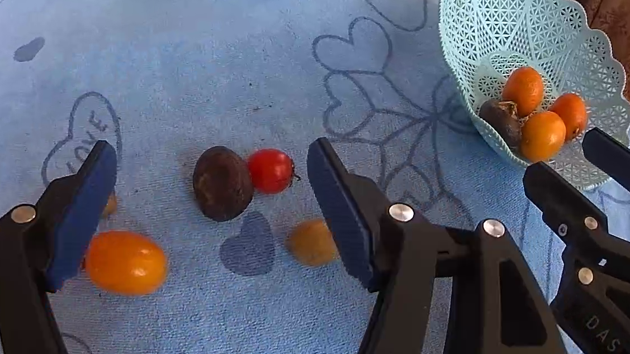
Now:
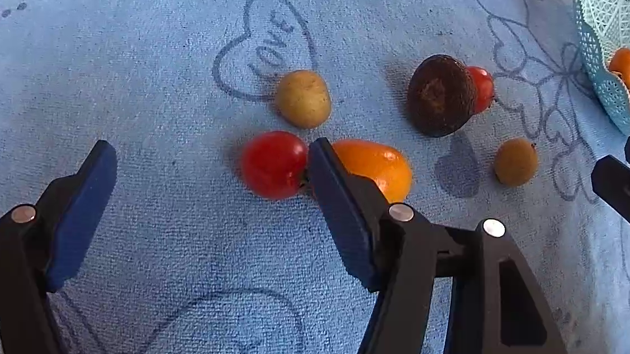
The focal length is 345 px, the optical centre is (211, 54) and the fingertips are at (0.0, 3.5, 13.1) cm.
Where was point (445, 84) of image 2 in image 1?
[216, 177]
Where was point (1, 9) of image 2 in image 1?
out of view
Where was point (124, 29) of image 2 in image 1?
out of view
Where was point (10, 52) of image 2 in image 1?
out of view
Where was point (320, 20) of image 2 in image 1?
[131, 116]
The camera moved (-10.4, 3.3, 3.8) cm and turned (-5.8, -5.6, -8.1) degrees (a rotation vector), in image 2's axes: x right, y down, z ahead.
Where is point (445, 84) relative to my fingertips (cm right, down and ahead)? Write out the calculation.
Same point in image 1: (216, 177)
Lens distortion: too large to triangulate
Depth ≈ 13.9 cm
Right of the camera ≈ 11.4 cm
Down from the camera ≈ 1.4 cm
Offset = (right, down, depth) - fingertips = (11.4, 1.4, 13.9) - (0.0, 3.5, 13.1) = (11.4, -2.1, 0.8) cm
If I closed now, would that point be between the fingertips? no
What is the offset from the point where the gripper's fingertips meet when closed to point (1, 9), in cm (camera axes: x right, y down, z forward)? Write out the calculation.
Same point in image 1: out of view, so can't triangulate
Depth ≈ 21.1 cm
Right of the camera ≈ -14.9 cm
Down from the camera ≈ -3.2 cm
Offset = (right, down, depth) - fingertips = (-14.9, -3.2, 21.1) - (0.0, 3.5, 13.1) = (-14.9, -6.7, 8.0) cm
If I closed now, would that point be between the fingertips? no
